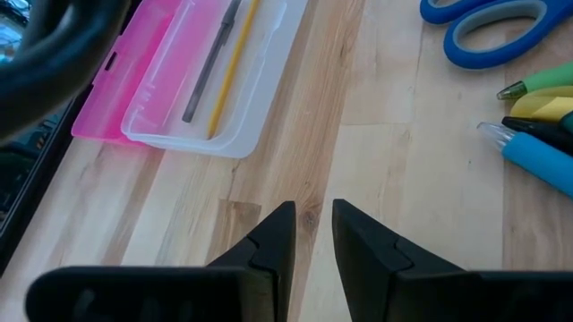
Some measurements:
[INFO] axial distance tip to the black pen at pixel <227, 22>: 23.0 cm.
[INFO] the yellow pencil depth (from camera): 25.9 cm.
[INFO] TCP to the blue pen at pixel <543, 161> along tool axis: 1.5 cm.
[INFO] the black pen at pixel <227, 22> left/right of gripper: Left.
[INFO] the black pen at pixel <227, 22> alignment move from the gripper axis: Left by 7.3 cm, then up by 9.1 cm.
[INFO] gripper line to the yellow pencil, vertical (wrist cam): Up by 4.1 cm.
